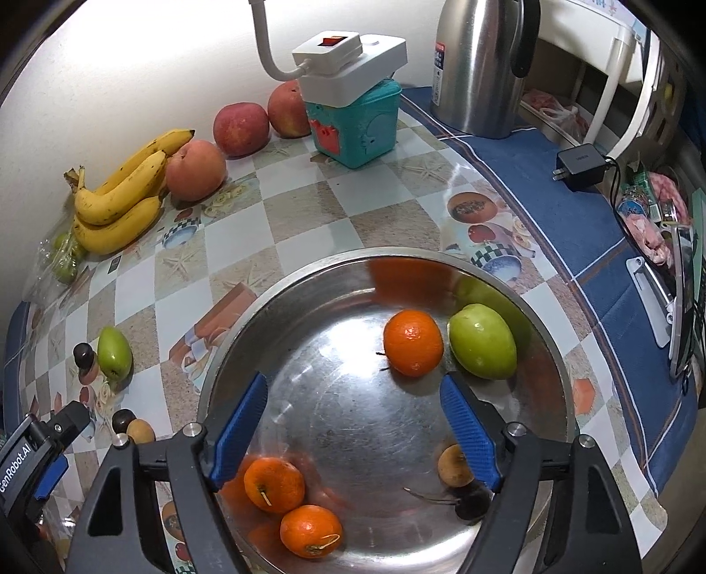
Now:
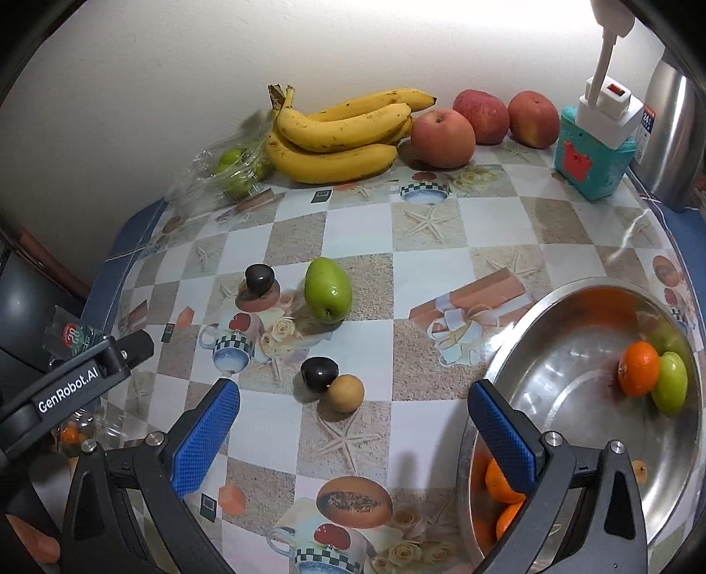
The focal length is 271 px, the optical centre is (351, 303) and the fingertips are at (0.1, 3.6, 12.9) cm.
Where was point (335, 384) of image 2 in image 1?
[128, 430]
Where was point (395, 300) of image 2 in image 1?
[159, 346]
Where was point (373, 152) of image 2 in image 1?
[140, 209]
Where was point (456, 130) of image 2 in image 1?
[194, 161]
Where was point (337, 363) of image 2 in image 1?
[133, 411]
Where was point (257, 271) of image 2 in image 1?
[80, 349]
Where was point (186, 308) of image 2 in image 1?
[56, 394]
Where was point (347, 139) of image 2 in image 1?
[118, 207]
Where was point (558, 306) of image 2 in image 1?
[273, 307]
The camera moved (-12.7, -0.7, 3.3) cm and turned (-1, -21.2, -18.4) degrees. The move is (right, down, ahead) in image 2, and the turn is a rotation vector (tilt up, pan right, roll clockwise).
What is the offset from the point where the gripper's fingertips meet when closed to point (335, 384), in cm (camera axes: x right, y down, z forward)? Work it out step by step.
In image 1: (128, 430)
Lens distortion: too large to triangulate
Depth by eye ≈ 17.0 cm
Right of the camera ≈ -1.0 cm
Down from the camera ≈ 5.3 cm
Offset = (right, down, depth) - fingertips = (-1.0, 5.3, 17.0) - (0.1, 3.6, 12.9) = (-1.1, 1.7, 4.1) cm
Between the fingers? no
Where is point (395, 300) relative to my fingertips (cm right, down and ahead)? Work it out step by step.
In image 1: (159, 346)
Lens distortion: too large to triangulate
Depth by eye ≈ 21.0 cm
Right of the camera = (x - centre x) × depth / focal length = (395 - 351) × 21.0 / 271 = 3.4 cm
Down from the camera = (y - centre y) × depth / focal length = (300 - 303) × 21.0 / 271 = -0.2 cm
Offset = (right, down, depth) - fingertips = (3.4, -0.2, 21.0) - (0.1, 3.6, 12.9) = (3.3, -3.8, 8.1) cm
Between the fingers? no
